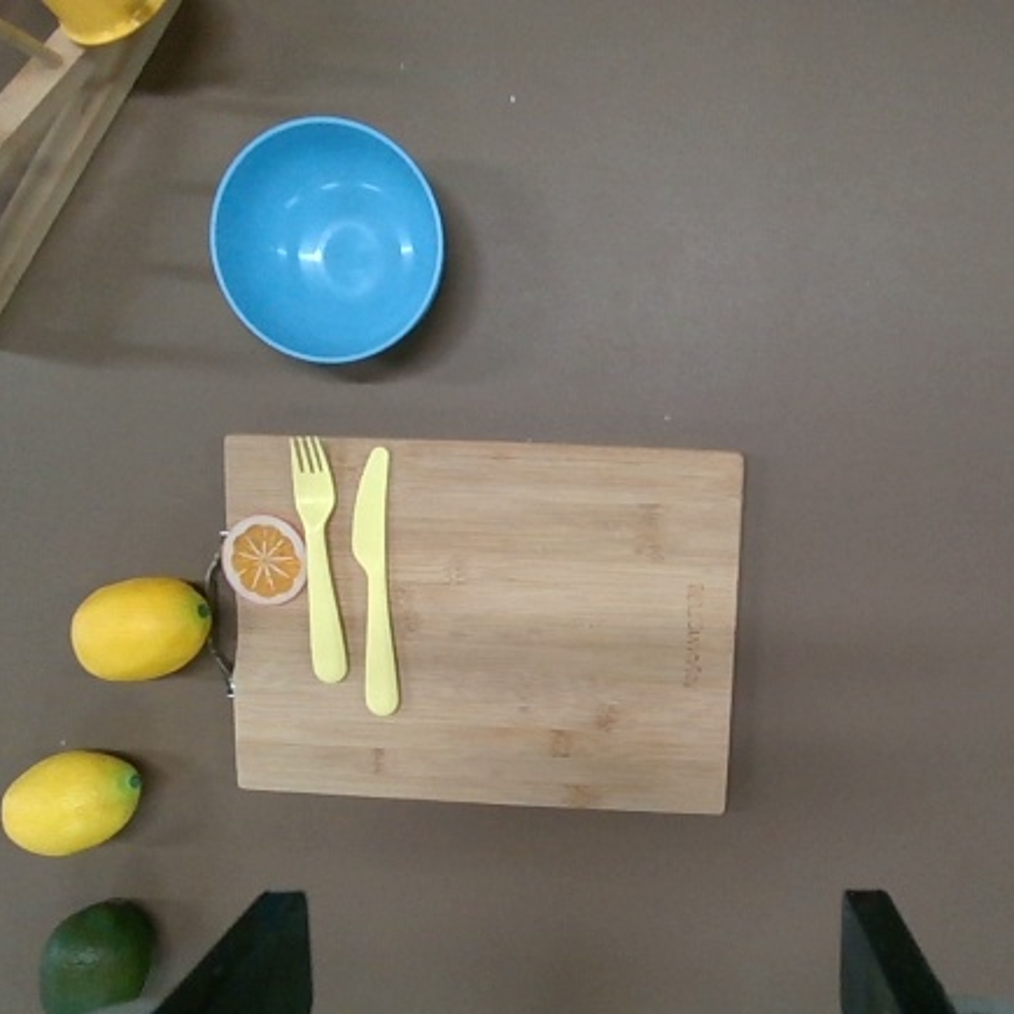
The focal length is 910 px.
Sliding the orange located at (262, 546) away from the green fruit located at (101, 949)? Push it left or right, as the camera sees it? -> Right
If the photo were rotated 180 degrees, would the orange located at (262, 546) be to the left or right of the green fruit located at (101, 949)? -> Left
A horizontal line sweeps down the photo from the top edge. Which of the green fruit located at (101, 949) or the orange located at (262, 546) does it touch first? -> The orange
